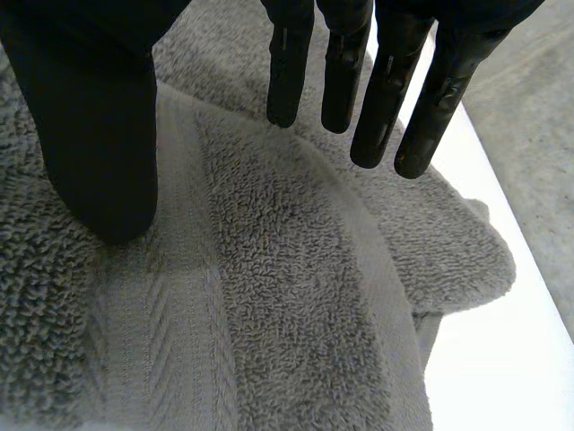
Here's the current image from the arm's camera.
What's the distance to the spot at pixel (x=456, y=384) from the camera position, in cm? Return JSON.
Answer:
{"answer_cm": 30.3}
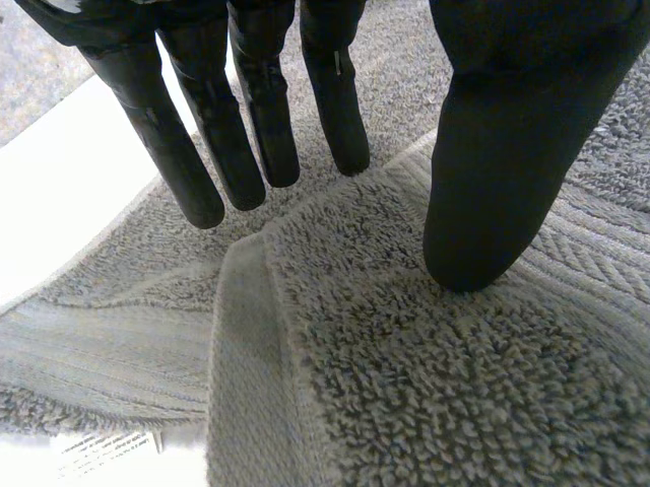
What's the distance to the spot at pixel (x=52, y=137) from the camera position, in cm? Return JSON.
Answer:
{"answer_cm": 48.3}
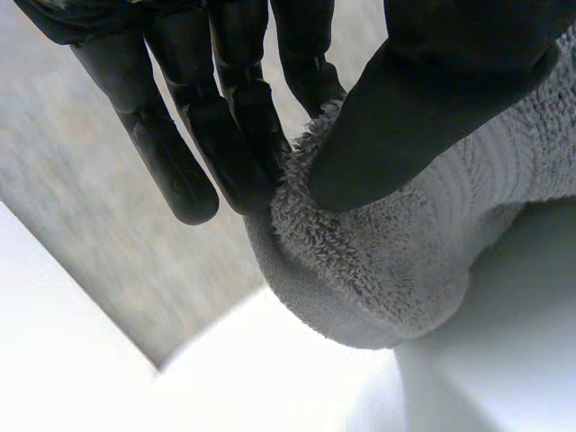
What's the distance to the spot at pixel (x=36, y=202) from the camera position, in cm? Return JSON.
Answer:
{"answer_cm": 58.8}
